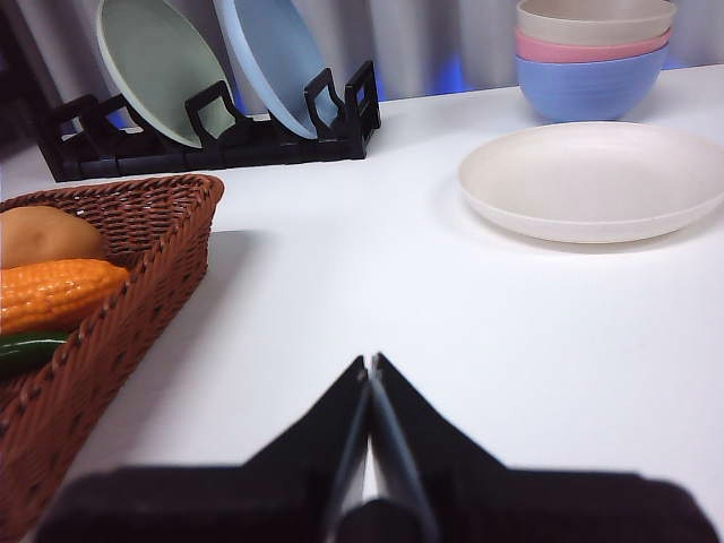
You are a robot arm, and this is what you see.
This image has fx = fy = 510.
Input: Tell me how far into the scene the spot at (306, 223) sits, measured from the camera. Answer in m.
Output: 0.462 m.
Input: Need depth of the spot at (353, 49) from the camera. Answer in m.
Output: 0.737 m.
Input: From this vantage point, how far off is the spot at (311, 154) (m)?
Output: 0.586 m.
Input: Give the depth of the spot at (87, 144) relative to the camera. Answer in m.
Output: 0.674 m.
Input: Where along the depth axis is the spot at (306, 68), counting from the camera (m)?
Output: 0.623 m.
